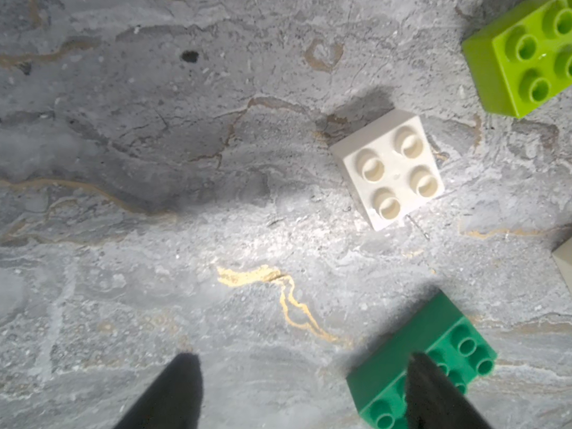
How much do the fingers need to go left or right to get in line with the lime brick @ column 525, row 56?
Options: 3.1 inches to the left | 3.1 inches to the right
3.1 inches to the right
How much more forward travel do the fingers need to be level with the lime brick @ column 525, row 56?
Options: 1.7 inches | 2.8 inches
2.8 inches
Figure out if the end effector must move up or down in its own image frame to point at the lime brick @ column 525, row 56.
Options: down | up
up
